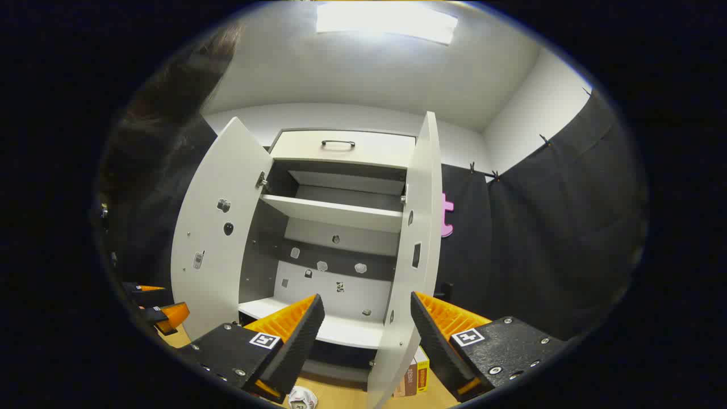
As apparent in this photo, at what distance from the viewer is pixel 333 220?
0.677m

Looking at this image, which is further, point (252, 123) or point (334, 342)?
point (252, 123)

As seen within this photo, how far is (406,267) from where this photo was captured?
32.0 centimetres

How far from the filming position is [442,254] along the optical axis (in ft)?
2.716

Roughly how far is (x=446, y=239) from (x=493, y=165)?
47.64 inches

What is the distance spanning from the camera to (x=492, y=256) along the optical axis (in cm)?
77.1

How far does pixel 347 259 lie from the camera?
2.414 feet

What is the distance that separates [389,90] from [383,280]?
1881 mm

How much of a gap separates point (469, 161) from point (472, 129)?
0.619 metres

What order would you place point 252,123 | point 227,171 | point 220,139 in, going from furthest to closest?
point 252,123
point 227,171
point 220,139

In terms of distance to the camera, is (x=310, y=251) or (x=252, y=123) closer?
(x=310, y=251)

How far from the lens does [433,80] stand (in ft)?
3.987

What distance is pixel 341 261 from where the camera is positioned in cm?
73.3

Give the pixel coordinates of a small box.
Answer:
(414, 372)

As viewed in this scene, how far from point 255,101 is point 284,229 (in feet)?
7.428

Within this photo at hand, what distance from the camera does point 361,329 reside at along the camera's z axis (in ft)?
1.666

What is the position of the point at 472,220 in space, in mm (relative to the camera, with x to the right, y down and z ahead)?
(584, 72, 865)

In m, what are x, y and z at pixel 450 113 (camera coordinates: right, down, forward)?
(0.939, -1.187, 1.587)
